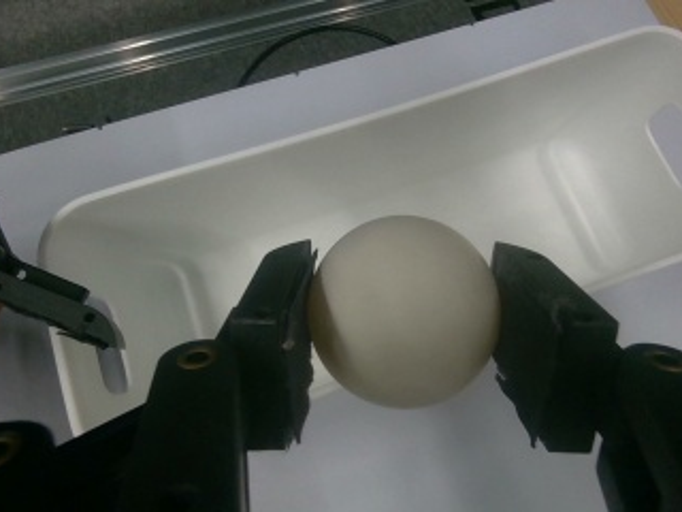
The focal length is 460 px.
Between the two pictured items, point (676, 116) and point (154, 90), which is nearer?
point (676, 116)

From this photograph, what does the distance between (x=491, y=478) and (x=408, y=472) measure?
0.141ft

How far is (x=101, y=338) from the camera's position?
5.71 inches

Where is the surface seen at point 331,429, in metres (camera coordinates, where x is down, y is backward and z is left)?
(0.090, -0.240, 0.005)

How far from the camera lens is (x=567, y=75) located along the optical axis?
8.16 inches

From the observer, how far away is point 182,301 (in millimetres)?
254

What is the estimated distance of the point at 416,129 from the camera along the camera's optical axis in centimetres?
20.5

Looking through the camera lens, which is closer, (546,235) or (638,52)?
(638,52)

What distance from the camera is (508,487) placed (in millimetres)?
232

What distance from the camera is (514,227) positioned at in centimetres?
26.7

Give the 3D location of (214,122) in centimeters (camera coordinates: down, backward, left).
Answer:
(-8.3, -29.1, 7.9)

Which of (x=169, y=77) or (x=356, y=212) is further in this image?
(x=169, y=77)

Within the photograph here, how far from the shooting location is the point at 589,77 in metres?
0.218

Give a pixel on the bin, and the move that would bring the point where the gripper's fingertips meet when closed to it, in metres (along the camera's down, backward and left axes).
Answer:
(555, 137), offset (-0.080, -0.162, -0.117)

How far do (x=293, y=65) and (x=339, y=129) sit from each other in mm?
1123

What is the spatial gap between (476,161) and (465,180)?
0.013m

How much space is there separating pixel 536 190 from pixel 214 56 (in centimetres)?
122.0

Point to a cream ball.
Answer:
[401,306]

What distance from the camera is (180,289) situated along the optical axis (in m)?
0.256
